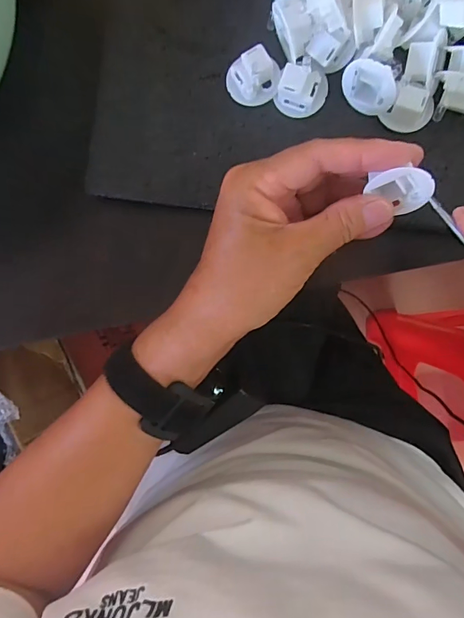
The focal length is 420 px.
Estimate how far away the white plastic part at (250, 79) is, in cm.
25.1
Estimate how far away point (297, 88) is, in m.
0.24
